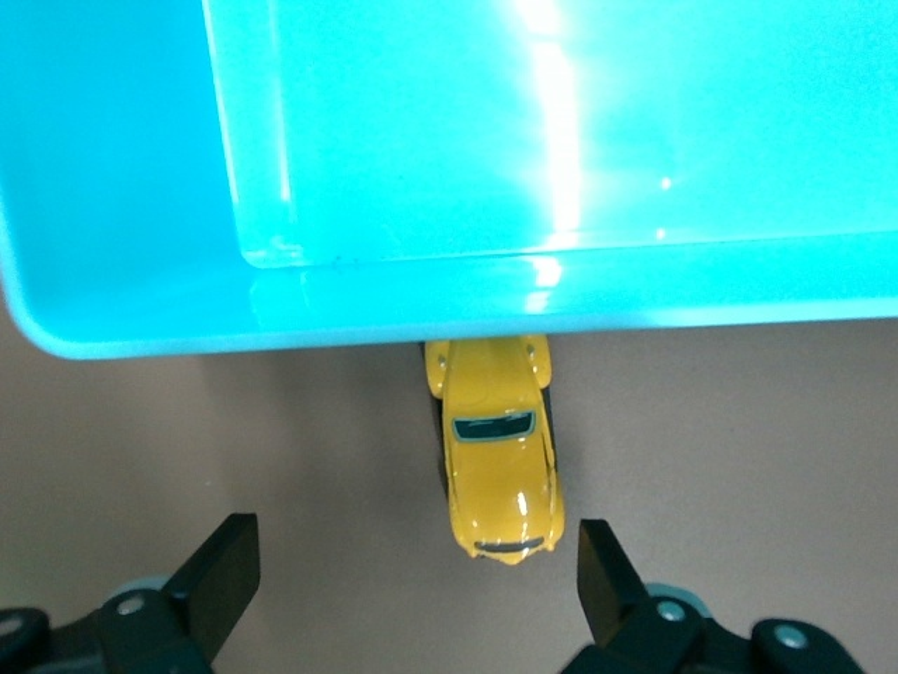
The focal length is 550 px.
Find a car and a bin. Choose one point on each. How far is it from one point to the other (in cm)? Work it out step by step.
Car: at (497, 464), depth: about 20.1 cm
Bin: at (128, 302), depth: about 15.2 cm
Difference across the image: about 12.1 cm
Depth difference = 20.1 - 15.2 = 4.9 cm
Total distance = sqrt(difference across the image^2 + depth difference^2) = sqrt(12.1^2 + 4.9^2) = 13.1 cm
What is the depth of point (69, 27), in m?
0.14
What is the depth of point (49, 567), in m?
0.26
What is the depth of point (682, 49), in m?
0.20
